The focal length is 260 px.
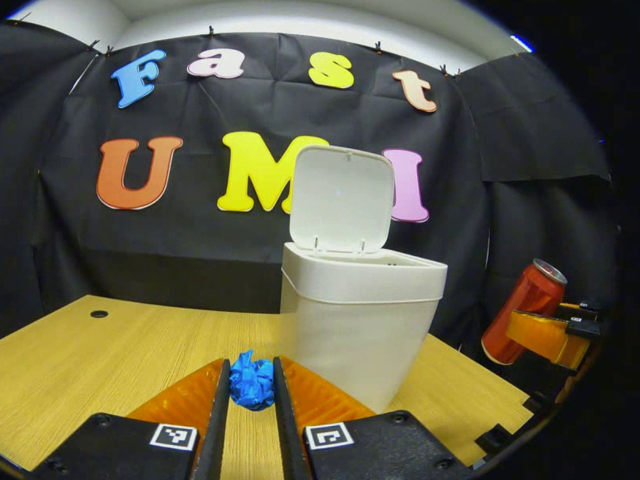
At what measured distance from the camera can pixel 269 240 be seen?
2.272 feet

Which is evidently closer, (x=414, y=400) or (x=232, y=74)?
(x=414, y=400)

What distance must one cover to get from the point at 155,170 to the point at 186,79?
408 mm

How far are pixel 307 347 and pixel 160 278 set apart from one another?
54.5 centimetres

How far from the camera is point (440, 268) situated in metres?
0.259

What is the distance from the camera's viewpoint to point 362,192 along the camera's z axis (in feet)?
1.323

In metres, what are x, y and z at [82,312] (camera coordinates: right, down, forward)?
(-0.575, 0.203, 0.394)

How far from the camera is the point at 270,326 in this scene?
590 millimetres

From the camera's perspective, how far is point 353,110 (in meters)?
0.815

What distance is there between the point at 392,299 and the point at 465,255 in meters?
0.739

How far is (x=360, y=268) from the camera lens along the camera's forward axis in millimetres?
228

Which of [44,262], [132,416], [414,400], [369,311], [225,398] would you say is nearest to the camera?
[132,416]

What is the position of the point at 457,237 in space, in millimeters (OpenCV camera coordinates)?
(505, -19, 830)

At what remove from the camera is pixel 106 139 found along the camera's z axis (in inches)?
20.66

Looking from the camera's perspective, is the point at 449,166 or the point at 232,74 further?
the point at 449,166

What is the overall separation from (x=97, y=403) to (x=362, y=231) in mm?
511

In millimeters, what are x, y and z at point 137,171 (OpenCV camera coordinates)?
(-510, -243, 573)

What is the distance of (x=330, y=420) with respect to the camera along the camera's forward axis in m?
0.077

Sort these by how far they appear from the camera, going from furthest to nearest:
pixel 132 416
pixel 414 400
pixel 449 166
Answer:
pixel 449 166, pixel 414 400, pixel 132 416

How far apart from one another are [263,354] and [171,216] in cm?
48.2

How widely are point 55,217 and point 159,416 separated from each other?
85.4 cm

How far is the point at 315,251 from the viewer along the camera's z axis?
0.392 meters

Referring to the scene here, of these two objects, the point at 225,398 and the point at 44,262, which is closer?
the point at 225,398
